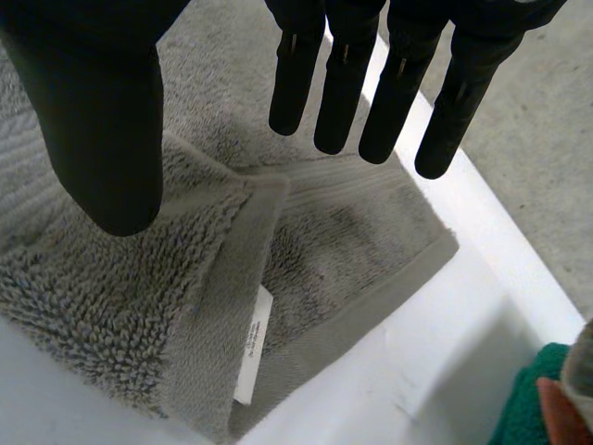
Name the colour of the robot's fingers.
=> The robot's fingers are black.
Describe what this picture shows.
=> A black robotic hand is held above grey towelling fabric with a small white label, lying on a white surface, with something green and red at the lower right edge.
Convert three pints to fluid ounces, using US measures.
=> Three US pints is 48 US fluid ounces.
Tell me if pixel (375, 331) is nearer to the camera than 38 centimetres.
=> yes
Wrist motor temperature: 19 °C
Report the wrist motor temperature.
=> 19 °C
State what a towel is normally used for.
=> Drying things
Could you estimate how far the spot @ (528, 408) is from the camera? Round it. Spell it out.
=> twenty-two centimetres
